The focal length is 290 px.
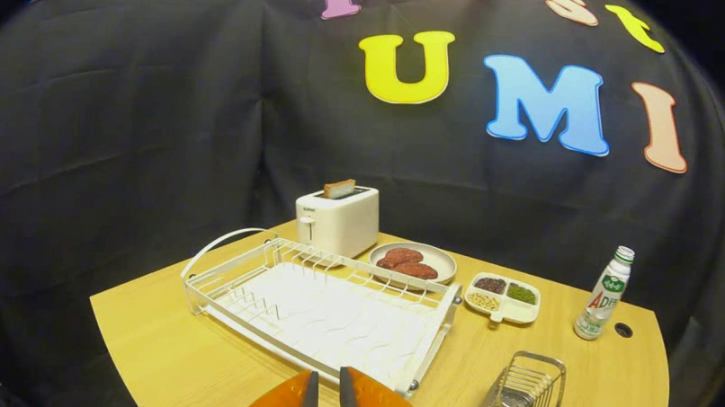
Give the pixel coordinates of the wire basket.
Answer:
(521, 397)

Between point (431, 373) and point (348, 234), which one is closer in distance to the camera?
point (431, 373)

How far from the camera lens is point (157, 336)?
0.354m

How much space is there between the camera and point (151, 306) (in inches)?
17.16

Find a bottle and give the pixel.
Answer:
(604, 294)

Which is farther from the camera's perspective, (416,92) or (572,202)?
(416,92)

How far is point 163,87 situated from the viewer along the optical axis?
2.507 ft

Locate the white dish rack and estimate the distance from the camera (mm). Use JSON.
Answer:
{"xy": [325, 316], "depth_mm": 451}

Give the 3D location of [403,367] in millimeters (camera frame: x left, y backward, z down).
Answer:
(-61, -335, 246)

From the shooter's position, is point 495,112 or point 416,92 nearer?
point 495,112

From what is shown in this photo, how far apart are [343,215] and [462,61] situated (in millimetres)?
635

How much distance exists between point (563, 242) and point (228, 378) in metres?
0.870

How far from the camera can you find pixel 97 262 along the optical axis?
661mm

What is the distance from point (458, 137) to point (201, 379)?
87.4cm

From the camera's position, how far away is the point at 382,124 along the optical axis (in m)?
0.921

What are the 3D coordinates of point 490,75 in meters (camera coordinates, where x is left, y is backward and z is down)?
(-0.369, -0.716, -0.436)

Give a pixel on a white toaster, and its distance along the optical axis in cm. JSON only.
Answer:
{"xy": [338, 220], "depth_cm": 62.6}

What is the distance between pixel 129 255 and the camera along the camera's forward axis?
763 mm

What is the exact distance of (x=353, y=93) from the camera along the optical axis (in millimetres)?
946

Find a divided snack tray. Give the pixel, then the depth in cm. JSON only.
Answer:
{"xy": [505, 297], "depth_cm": 52.6}

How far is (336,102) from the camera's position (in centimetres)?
98.5

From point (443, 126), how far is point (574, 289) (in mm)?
622
